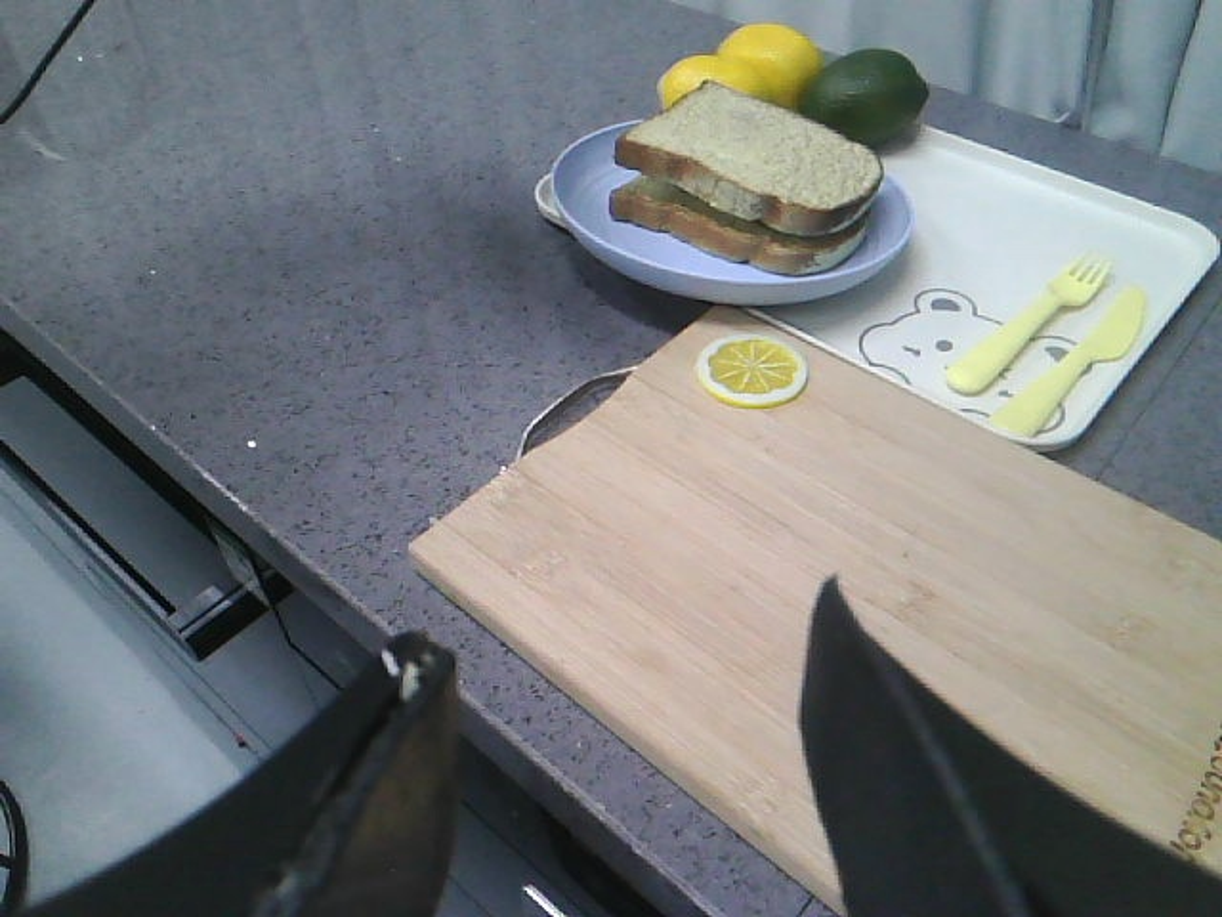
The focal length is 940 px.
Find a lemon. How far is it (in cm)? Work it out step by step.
Position in the image: (749, 371)
Edge pixels: (695, 371), (806, 371)
Size in the image = 806 - 695 = 111 px
True size ≈ 5.8 cm
Distance = focal length * true size / size in the image = 940 * 5.8 / 111 = 49.1 cm
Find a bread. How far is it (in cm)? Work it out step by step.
Position in the image: (745, 153)
Edge pixels: (656, 115), (865, 209)
Size in the image = sqrt((865 - 656)^2 + (209 - 115)^2) = 229 px
True size ≈ 13.9 cm
Distance = focal length * true size / size in the image = 940 * 13.9 / 229 = 57.1 cm
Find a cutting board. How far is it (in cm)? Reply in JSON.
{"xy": [652, 554], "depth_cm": 41.5}
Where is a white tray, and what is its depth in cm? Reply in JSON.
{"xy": [1003, 220], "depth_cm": 62.5}
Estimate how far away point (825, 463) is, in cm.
45.3
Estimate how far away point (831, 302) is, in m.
0.565
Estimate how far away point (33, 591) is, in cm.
146.4
